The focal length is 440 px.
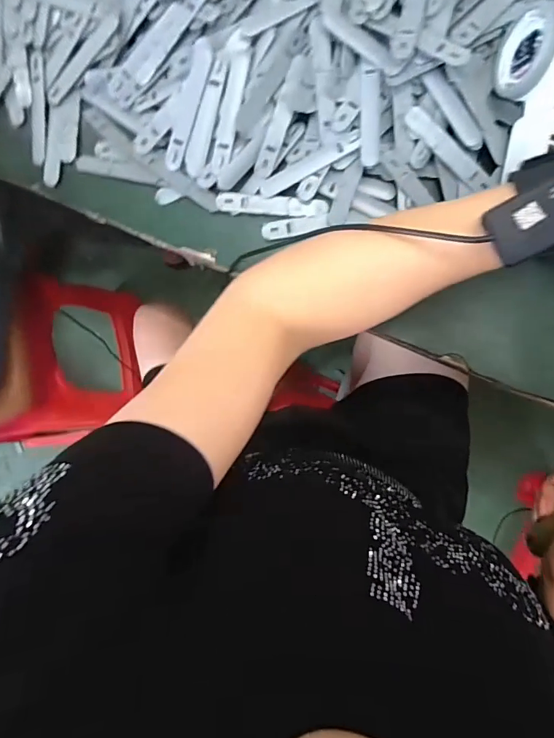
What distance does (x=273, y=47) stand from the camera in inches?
14.04

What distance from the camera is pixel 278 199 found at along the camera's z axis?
381 millimetres

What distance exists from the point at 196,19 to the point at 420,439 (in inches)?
18.66

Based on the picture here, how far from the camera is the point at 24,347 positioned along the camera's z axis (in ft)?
2.367

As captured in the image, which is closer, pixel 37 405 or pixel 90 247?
pixel 37 405

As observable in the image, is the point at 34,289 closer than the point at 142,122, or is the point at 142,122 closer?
the point at 142,122

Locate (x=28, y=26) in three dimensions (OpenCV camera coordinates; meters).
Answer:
(-0.223, -0.309, 0.395)

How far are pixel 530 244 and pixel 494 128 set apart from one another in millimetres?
179

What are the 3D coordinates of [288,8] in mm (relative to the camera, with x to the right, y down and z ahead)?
(10, -291, 354)

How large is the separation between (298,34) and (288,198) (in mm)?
127

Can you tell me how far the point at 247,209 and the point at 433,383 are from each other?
0.973ft

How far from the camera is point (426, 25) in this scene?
333mm

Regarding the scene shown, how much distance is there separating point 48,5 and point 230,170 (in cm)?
22.0

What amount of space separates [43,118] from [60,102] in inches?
0.88

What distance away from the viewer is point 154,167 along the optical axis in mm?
386

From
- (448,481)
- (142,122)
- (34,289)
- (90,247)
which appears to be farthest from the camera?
(90,247)

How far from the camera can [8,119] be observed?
419 millimetres

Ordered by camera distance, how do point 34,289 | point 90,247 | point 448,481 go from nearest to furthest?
point 448,481
point 34,289
point 90,247

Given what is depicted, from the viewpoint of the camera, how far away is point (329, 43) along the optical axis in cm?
34.8

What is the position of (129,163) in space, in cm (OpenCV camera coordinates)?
(-13.2, -18.5, 39.5)

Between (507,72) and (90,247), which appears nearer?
(507,72)

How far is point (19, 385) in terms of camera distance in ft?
2.337

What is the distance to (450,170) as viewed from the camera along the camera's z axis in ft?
1.167
